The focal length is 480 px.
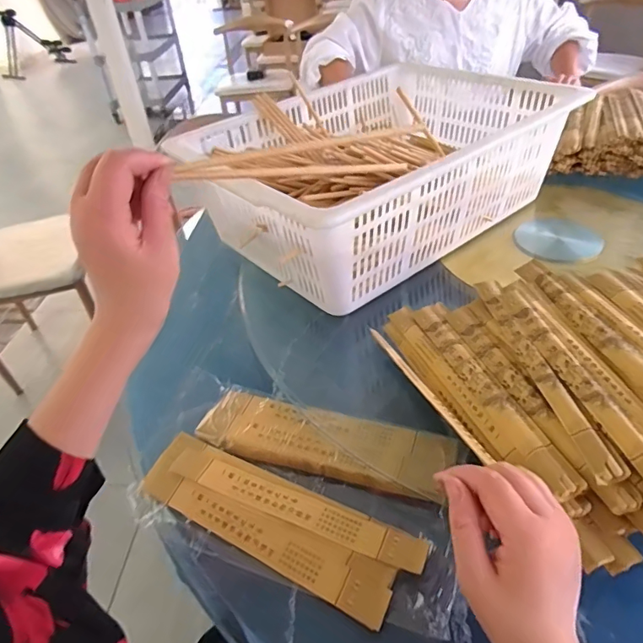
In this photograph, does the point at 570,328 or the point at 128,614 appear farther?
the point at 128,614

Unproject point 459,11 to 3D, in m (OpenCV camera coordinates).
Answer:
(0.316, -0.711, 1.103)

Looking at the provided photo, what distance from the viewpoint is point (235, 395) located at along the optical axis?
1.808 ft

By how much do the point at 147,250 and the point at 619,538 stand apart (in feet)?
1.346

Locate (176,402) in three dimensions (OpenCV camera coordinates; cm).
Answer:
(-17.3, 9.7, 57.5)

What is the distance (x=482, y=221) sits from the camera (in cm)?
68.7

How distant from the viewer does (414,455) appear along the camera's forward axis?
0.464 metres

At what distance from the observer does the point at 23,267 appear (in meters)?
1.544

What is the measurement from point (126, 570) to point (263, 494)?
847mm

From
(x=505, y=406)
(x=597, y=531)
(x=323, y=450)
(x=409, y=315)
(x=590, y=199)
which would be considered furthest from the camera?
(x=590, y=199)

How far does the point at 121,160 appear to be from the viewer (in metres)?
0.312

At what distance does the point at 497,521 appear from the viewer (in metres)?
0.306

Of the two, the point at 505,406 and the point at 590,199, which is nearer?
the point at 505,406

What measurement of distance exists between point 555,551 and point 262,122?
69.4cm

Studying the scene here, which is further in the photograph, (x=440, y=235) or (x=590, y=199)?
(x=590, y=199)

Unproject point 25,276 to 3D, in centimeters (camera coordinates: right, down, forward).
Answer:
(-94.1, -14.4, 153.2)

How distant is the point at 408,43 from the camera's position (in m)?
1.131

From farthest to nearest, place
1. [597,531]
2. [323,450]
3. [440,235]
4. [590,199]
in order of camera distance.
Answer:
1. [590,199]
2. [440,235]
3. [323,450]
4. [597,531]

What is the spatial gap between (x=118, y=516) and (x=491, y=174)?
1.067 m

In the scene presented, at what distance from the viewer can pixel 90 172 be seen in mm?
311

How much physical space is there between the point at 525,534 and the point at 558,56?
1.266m

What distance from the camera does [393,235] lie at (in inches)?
22.58

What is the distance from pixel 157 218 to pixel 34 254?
1.496m
